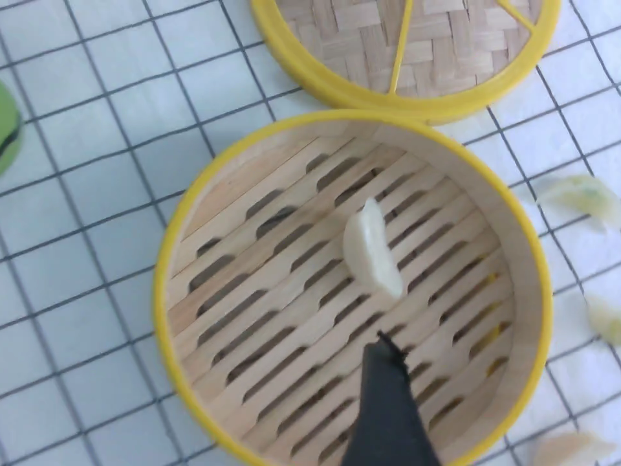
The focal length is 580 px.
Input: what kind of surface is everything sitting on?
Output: it's all on a white surface with a dark grid of lines, like tiles.
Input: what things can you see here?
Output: steamer basket, woven lid, pale dumpling-like pieces, part of a green object, dark gripper tip
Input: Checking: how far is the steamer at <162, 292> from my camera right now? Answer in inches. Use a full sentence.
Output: The scene depth at the steamer at <162, 292> is 11.9 inches.
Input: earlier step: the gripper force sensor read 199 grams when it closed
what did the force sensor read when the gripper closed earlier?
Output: it read 199 grams.
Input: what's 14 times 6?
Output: it's 84
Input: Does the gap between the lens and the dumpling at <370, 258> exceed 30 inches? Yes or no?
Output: no
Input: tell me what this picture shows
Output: a top-down view of a round steamer basket with one pale dumpling-like piece inside, a woven lid beside it and a few more pale pieces off to the right.
